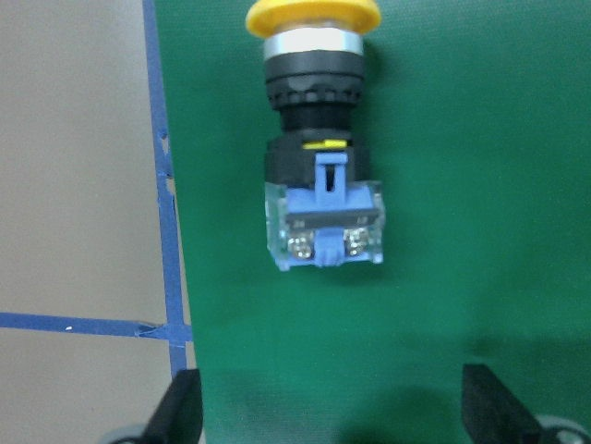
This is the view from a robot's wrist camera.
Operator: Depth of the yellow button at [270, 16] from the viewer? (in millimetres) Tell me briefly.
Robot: Estimated at 120 mm.
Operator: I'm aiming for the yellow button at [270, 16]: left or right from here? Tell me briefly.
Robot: Pretty sure it's left.
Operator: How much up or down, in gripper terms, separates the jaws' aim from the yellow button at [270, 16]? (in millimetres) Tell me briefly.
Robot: 120 mm up.
